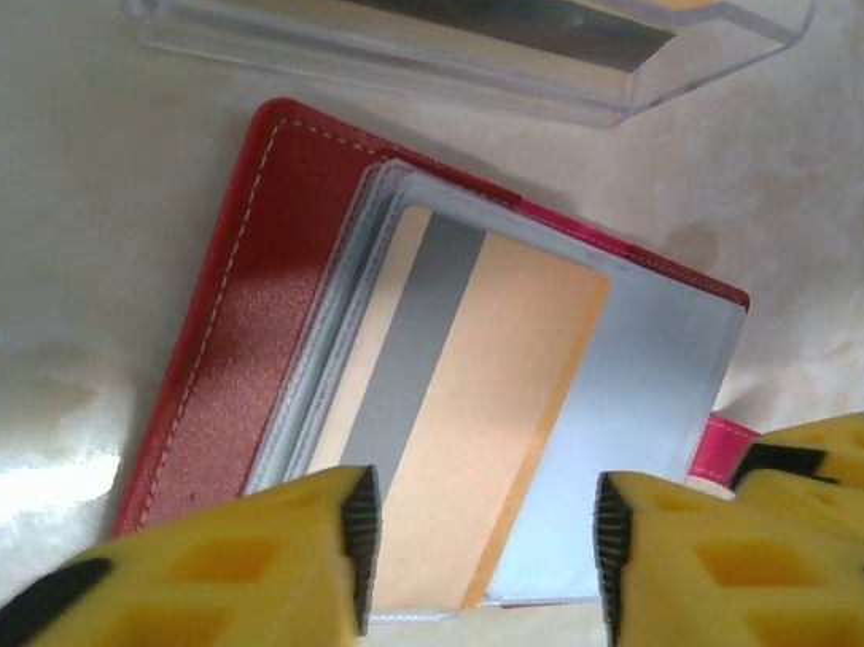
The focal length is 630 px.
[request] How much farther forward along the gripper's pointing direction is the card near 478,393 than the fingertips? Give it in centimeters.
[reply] About 4.0 cm along the axis.
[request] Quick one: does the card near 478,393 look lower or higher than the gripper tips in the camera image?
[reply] The card near 478,393 is higher in the camera image.
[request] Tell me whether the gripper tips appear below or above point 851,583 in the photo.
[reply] In the photo, the gripper tips are above point 851,583.
